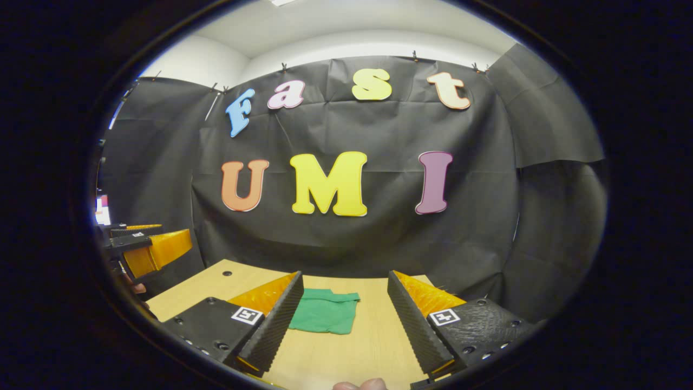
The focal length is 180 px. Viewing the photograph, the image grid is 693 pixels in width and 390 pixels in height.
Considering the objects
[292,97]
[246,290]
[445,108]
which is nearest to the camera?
[246,290]

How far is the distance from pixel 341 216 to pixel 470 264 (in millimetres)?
677

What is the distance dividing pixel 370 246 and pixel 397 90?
891 millimetres

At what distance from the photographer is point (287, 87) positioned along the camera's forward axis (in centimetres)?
76.4

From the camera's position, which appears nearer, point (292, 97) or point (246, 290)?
point (246, 290)

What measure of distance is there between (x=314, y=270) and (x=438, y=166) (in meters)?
0.82

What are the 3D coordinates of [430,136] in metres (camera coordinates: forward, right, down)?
(0.681, 0.379, -0.331)

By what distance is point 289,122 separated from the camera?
2.490 ft

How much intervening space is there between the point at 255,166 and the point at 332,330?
2.853 ft

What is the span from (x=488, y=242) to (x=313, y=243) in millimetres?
844

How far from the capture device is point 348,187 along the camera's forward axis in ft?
2.45

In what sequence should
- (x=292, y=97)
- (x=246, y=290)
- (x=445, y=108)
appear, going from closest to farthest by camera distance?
(x=246, y=290)
(x=445, y=108)
(x=292, y=97)

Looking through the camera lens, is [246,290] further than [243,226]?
No

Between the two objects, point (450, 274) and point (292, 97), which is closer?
point (450, 274)

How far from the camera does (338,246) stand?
77.6cm

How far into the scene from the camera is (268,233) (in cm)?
79.4

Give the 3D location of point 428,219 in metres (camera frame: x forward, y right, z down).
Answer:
(0.716, 0.365, 0.098)

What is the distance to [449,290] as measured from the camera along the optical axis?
63.0 centimetres

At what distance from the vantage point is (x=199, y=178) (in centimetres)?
81.0

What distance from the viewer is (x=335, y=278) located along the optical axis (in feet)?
2.46

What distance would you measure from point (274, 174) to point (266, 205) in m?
0.17

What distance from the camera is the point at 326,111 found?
744 millimetres

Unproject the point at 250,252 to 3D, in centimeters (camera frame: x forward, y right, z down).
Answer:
(81.9, -54.2, 33.1)
